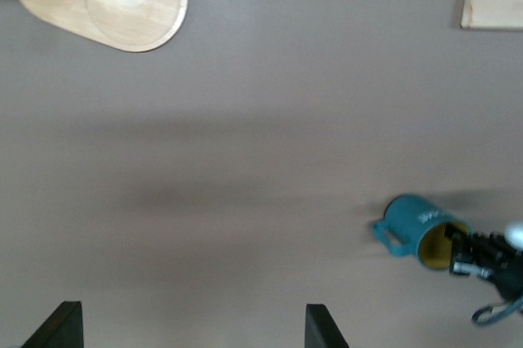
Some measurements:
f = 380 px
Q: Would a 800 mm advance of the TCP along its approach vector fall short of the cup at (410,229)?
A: No.
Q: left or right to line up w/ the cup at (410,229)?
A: right
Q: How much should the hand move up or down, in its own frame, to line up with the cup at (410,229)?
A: Down 56 mm.
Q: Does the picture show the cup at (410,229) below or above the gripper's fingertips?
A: Above.
